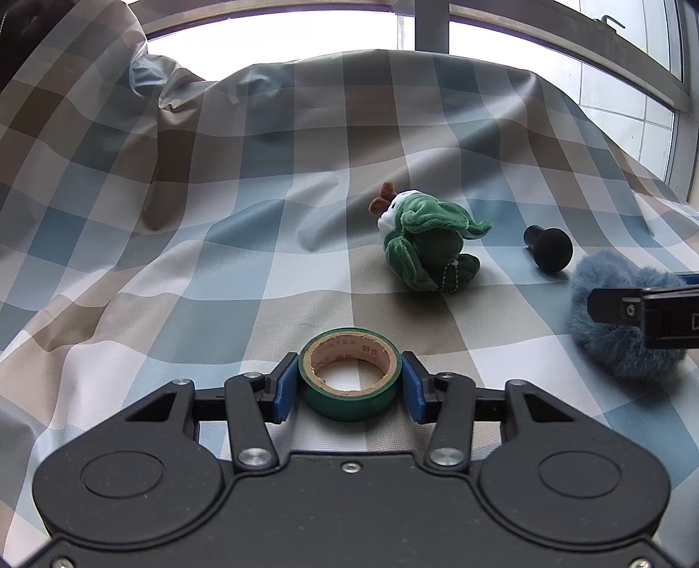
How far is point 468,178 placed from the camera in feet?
1.053

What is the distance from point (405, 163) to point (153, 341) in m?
0.279

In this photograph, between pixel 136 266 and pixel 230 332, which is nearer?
pixel 230 332

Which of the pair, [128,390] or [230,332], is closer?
[128,390]

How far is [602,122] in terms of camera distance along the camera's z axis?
212.2cm

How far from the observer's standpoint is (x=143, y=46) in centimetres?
30.5

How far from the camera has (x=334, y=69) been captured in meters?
0.350

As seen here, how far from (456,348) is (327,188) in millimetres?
218

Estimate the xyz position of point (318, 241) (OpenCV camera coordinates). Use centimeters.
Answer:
(-2.9, -3.7, 27.7)

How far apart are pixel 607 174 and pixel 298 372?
0.501 m

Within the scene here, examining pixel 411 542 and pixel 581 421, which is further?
pixel 581 421

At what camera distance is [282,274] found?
24.2cm

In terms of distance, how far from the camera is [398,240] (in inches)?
8.09

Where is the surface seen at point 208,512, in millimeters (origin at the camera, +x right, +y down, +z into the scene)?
(-25, 39, 42)

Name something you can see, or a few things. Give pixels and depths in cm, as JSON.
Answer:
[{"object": "tape", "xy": [350, 376], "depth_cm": 15.2}]

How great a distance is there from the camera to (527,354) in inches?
6.46

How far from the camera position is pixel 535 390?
0.084 metres

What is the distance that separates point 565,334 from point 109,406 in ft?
0.872
